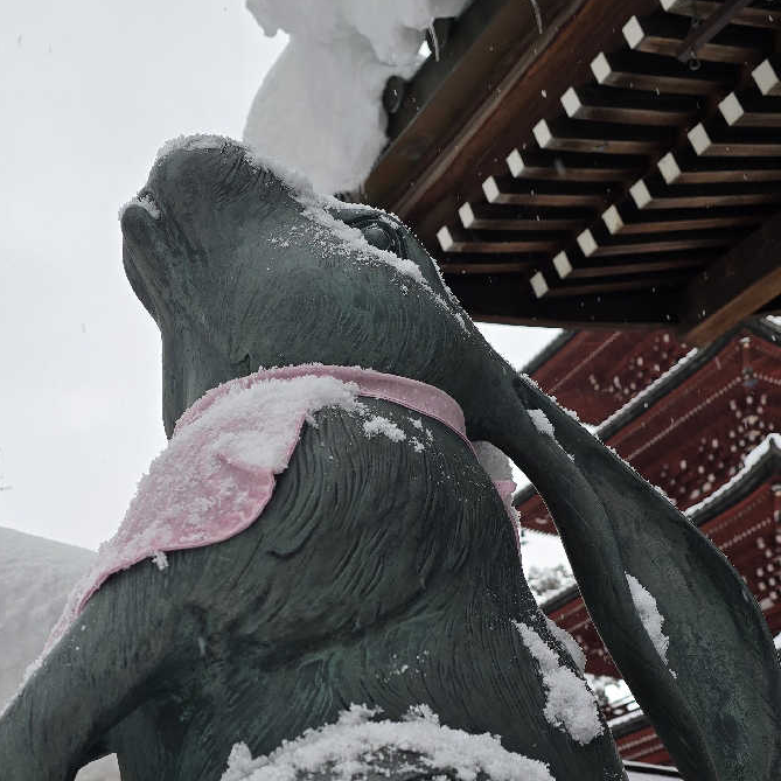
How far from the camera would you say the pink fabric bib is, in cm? 116.2 centimeters
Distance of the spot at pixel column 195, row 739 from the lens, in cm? 114.4 centimeters
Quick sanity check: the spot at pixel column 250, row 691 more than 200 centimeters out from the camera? no
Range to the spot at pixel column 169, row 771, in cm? 115.5 centimeters
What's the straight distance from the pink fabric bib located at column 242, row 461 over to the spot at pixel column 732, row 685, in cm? 44.1 centimeters
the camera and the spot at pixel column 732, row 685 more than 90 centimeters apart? yes
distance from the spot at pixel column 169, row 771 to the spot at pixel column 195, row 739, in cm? 3.3 centimeters
